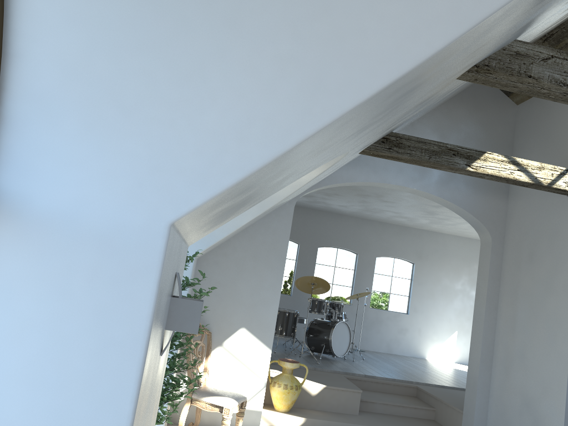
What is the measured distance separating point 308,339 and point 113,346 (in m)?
7.78

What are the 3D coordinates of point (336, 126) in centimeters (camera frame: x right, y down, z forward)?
(17, -27, 154)

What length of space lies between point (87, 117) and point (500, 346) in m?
5.92

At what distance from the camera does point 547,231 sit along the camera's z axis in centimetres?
549

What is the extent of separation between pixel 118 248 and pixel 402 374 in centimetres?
779

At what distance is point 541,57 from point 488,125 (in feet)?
12.1

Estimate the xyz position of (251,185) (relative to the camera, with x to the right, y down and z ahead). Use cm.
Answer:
(-11, -9, 166)

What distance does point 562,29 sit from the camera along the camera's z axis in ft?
16.9

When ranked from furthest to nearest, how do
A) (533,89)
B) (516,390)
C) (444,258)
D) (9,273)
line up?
1. (444,258)
2. (516,390)
3. (533,89)
4. (9,273)

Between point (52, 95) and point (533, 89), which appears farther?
point (533, 89)

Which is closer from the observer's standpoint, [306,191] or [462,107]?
[306,191]

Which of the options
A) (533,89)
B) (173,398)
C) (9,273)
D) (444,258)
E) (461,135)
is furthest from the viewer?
(444,258)

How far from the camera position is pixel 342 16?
129 cm

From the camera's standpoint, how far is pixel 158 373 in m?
1.99

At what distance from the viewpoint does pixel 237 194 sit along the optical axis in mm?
1668

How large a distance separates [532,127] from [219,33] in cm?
584

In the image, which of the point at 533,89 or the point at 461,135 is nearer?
the point at 533,89

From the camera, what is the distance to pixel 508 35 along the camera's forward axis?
2318 mm

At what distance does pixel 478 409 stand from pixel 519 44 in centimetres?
465

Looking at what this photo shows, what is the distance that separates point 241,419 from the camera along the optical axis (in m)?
5.17

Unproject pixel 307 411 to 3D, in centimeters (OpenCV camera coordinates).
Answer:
(30, 251, 620)

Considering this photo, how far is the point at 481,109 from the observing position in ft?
21.1

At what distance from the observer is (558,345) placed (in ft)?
16.5
